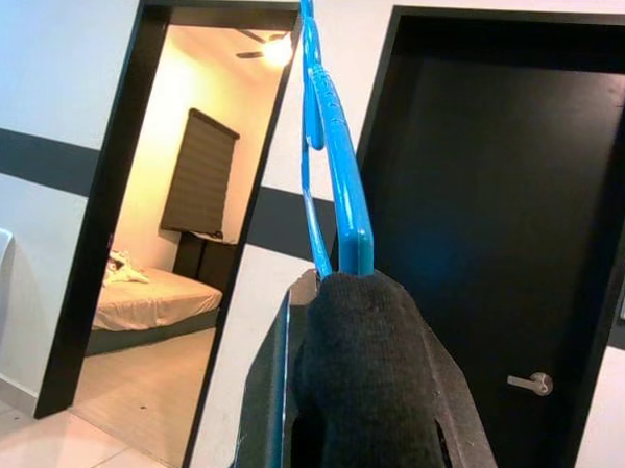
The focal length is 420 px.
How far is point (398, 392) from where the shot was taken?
0.063 metres

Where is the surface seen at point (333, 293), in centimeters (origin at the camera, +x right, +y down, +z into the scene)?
(0.4, 1.0, 7.5)

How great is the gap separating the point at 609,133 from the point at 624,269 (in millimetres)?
386

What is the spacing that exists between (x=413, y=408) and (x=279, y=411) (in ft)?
0.073

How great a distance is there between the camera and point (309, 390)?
0.068 metres

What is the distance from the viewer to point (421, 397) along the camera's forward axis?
6.4cm

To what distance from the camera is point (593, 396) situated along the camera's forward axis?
110.1cm

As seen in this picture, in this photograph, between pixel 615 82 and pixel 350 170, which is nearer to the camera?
pixel 350 170

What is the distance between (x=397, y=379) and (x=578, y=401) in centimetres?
132.7

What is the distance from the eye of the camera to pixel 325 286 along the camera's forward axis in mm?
77

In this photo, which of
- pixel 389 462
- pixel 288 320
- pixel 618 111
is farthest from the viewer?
pixel 618 111

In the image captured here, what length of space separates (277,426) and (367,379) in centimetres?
1.8

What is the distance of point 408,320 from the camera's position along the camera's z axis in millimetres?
73

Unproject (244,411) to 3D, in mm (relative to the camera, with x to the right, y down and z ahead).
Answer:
(-12, 32, 77)

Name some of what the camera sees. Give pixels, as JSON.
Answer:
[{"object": "blue hanger", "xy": [333, 138]}]

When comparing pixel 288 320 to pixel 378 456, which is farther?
pixel 288 320

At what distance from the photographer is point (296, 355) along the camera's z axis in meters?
0.076

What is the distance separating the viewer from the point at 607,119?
1205 mm
